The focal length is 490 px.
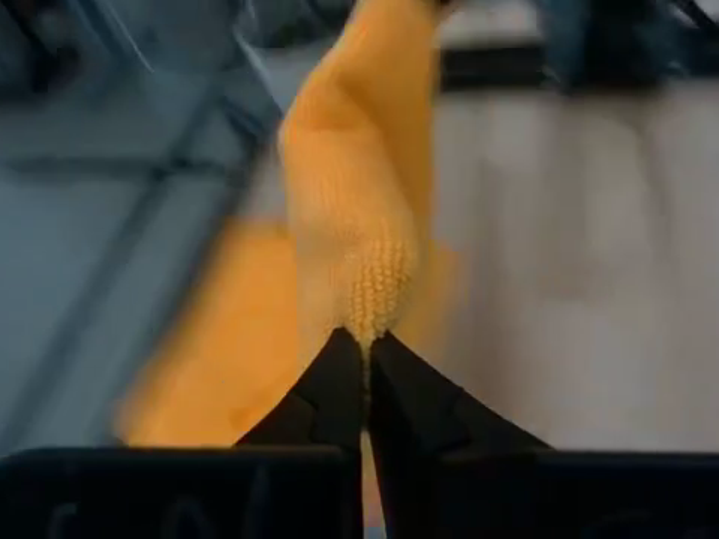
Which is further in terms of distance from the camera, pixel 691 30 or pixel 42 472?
pixel 691 30

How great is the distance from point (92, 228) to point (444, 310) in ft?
5.753

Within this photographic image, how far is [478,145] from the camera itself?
48.3cm

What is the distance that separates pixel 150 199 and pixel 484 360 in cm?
172.4

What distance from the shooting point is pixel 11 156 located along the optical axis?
2.118 m

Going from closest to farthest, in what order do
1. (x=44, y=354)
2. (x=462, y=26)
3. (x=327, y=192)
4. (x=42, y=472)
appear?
(x=42, y=472), (x=327, y=192), (x=462, y=26), (x=44, y=354)

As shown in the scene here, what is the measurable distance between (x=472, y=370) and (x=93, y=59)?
2.895 m

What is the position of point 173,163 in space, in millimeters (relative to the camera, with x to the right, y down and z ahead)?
(-749, -423, 1894)

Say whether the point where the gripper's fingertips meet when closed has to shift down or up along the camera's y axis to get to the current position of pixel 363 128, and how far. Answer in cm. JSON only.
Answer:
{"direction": "up", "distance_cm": 5.9}

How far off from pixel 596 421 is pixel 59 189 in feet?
7.131

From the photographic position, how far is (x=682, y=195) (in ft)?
1.341

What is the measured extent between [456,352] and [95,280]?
5.192ft

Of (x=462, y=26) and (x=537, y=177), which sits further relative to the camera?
(x=462, y=26)

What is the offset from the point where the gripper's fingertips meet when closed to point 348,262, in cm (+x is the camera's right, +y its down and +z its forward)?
(-0.5, -2.2, 0.6)

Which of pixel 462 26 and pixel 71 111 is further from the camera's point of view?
pixel 71 111

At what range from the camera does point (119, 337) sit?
4.751 feet

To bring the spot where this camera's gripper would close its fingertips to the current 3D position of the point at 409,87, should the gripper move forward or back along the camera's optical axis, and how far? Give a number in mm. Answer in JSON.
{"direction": "forward", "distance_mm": 39}

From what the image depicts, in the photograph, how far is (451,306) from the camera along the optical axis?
383 mm

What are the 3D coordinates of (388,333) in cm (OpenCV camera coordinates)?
(0.6, 1.4, 10.4)

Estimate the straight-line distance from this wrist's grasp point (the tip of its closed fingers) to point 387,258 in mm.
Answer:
24

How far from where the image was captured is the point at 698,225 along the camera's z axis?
39.0cm

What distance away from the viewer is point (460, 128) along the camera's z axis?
1.645ft

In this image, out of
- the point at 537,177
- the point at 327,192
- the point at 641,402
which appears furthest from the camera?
the point at 537,177

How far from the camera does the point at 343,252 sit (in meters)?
0.117

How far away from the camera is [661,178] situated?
0.422m

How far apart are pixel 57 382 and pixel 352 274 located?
1.598m

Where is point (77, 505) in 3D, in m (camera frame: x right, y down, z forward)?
(-0.020, 0.017, 0.033)
